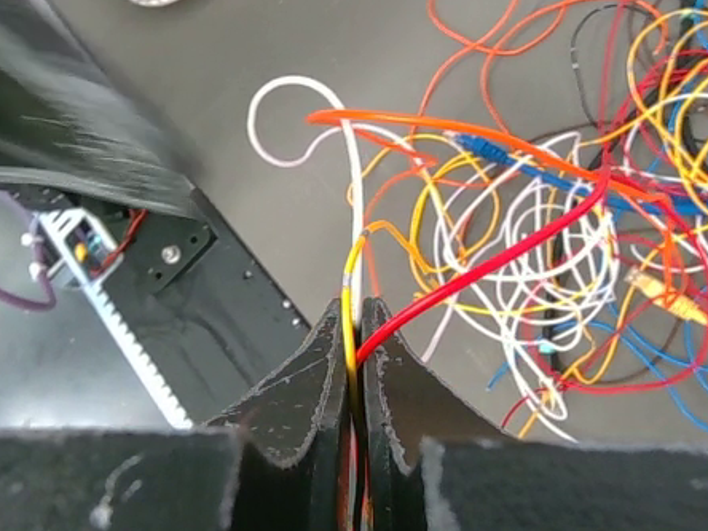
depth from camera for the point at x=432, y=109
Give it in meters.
0.45 m.

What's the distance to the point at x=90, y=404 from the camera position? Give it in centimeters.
51 cm.

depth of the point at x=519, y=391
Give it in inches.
16 in.

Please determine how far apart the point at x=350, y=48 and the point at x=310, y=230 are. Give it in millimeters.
147 mm.

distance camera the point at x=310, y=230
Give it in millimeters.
471 mm.

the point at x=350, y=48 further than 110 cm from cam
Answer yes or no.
No.

